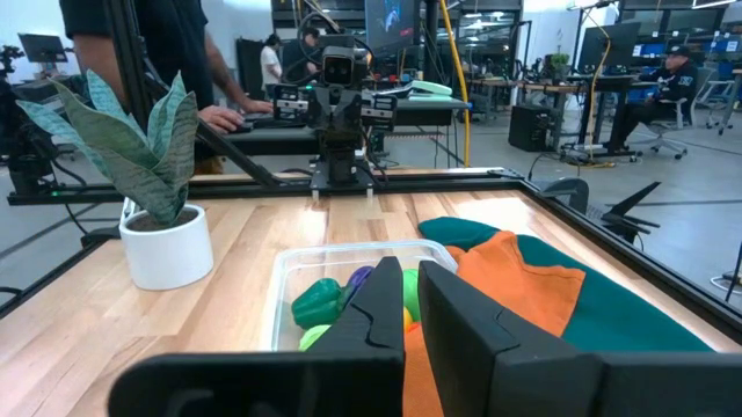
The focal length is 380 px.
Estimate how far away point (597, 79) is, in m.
4.263
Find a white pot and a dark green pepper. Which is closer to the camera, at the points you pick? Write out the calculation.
White pot: at (168, 254), depth ≈ 43.0 cm
Dark green pepper: at (315, 311), depth ≈ 34.6 cm
Depths: 34.6 < 43.0
Answer: dark green pepper
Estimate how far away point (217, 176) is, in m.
0.833
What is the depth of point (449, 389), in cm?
7.7
